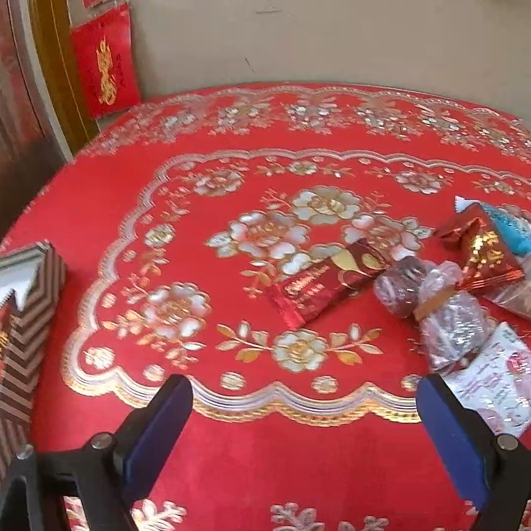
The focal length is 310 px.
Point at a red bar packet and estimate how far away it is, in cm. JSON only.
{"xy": [328, 284], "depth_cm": 19.3}
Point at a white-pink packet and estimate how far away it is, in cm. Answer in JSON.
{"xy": [499, 386], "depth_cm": 14.0}
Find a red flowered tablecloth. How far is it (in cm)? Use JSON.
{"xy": [288, 458], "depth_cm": 14.0}
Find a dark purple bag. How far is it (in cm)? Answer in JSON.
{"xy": [399, 287], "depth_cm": 16.8}
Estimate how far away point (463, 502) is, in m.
0.12
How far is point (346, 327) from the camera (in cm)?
18.5
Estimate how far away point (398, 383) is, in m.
0.16
